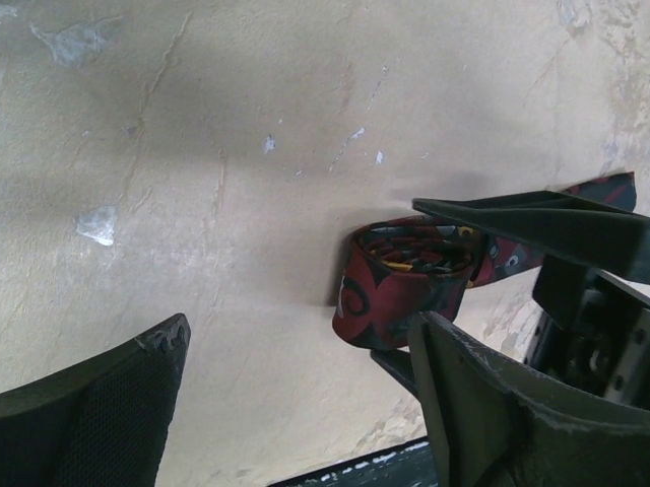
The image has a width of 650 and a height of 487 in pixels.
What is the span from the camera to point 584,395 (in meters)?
0.080

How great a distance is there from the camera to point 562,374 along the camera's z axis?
8.44 inches

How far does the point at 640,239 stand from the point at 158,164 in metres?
0.186

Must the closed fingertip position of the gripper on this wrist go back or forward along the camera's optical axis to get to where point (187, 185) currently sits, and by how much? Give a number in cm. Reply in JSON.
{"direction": "forward", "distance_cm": 5.1}

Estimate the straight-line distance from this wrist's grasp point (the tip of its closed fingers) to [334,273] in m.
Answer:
0.117

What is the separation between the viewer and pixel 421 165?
27.5 centimetres

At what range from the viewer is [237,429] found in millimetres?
264

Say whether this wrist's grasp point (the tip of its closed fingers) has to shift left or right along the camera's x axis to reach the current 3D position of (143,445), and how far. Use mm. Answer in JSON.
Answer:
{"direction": "left", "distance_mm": 40}

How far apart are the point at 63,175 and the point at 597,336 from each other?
236mm

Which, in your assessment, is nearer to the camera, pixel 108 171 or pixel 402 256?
pixel 108 171

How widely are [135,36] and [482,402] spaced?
17.4cm

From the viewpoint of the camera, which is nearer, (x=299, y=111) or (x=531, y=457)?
(x=531, y=457)

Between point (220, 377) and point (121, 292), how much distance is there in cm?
7.8

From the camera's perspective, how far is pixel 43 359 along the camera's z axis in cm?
18.9

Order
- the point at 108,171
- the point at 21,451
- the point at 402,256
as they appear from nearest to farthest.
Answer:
the point at 21,451 → the point at 108,171 → the point at 402,256

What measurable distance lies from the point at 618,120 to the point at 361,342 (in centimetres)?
33.3

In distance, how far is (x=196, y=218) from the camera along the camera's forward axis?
20.6 centimetres

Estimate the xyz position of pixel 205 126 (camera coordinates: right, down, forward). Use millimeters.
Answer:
(-53, -52, 194)

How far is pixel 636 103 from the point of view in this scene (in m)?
0.398

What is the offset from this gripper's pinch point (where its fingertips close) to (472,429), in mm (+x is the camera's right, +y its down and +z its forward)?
(39, 16, -50)

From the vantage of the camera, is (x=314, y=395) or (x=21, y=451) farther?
(x=314, y=395)

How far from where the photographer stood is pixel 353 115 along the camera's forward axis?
23.4cm

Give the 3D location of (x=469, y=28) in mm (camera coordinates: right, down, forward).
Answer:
(86, -128, 259)

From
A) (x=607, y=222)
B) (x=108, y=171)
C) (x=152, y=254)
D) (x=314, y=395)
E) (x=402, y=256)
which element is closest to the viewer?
(x=607, y=222)

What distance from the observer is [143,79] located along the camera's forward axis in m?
0.175

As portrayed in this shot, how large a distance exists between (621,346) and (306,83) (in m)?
0.182

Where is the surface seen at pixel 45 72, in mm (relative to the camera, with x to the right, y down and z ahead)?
(-101, -62, 157)
